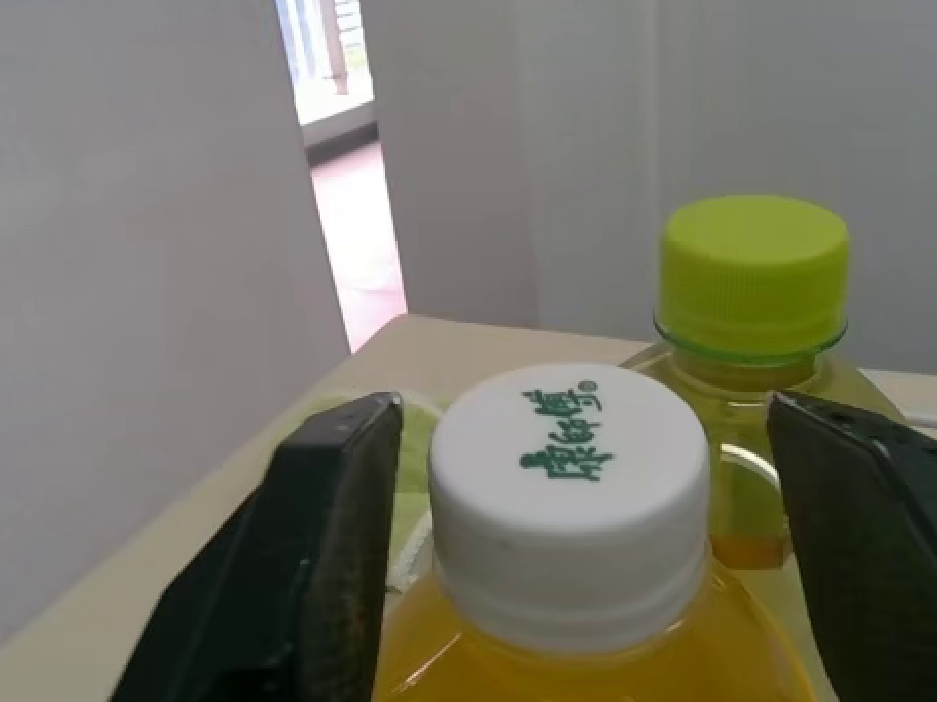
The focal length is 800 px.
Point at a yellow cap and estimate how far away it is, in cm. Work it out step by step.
Location: (751, 266)
Opposite edges: (662, 272), (844, 282)
Span in the image = √((844 - 662)² + (282 - 272)²) = 182 px
True span ≈ 2.5 cm
Distance from the camera = focal length · true span / span in the image = 800 · 2.5 / 182 = 11.0 cm
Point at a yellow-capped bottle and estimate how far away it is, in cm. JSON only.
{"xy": [577, 674], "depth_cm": 8.6}
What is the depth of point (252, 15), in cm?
85.3
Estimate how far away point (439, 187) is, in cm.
93.4
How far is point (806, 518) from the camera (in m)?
0.09
